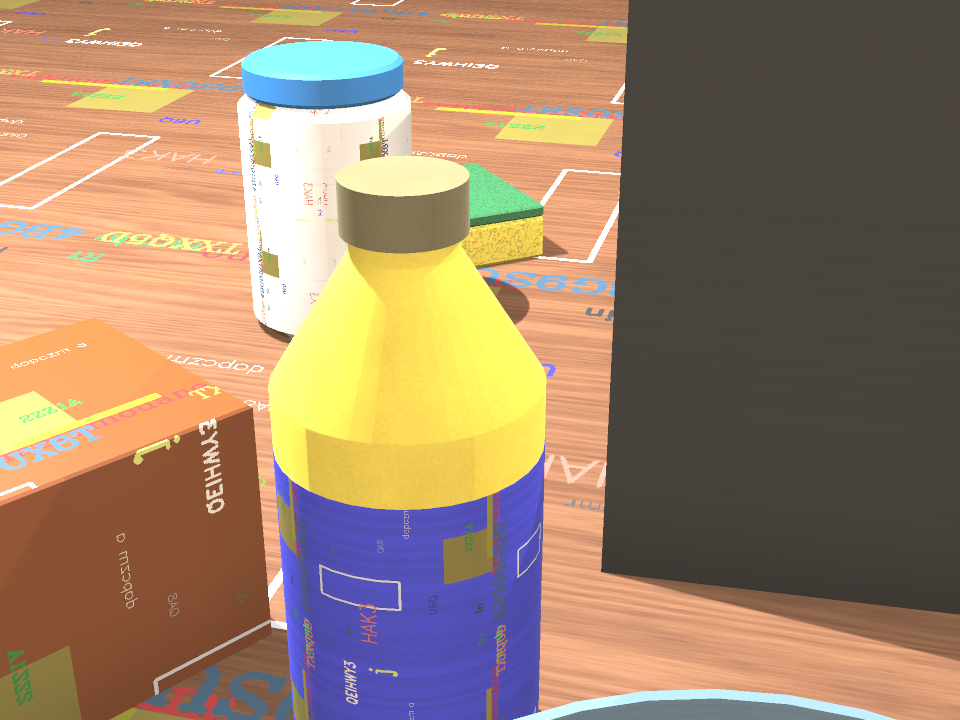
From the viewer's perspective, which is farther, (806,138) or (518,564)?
(806,138)

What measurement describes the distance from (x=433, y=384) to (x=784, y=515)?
0.575ft

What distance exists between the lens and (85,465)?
1.124ft

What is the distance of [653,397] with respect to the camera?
408mm

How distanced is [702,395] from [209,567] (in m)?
0.158

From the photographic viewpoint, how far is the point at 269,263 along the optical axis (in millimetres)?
592

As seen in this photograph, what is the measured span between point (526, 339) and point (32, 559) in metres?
0.312

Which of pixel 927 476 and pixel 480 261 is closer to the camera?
pixel 927 476

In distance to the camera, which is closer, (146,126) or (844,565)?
(844,565)

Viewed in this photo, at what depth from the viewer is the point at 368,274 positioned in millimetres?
289

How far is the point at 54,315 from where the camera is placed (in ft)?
2.086

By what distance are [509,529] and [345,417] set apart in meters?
0.049

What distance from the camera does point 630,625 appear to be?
41.4 cm

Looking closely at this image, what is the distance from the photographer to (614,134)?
92.7 cm

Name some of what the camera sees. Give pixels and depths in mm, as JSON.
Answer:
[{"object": "bottle", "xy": [409, 468], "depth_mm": 286}]

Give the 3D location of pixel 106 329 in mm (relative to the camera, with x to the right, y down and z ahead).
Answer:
(-121, -10, 421)

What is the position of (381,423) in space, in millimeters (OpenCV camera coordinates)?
(-21, 14, 284)

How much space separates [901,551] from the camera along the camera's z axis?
1.356 feet
